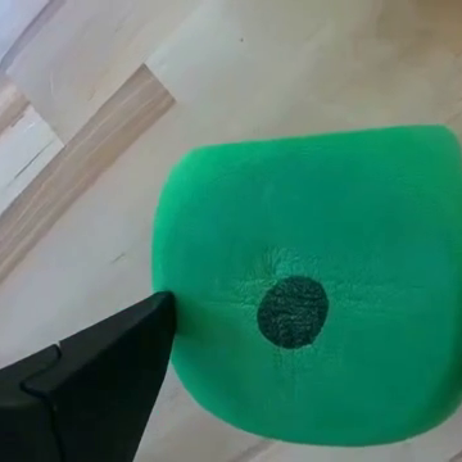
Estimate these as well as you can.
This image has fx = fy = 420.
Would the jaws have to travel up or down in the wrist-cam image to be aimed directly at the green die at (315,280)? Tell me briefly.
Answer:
Move up in the image.
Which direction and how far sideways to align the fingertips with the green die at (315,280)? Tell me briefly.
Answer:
Approximately 3 mm to the left.
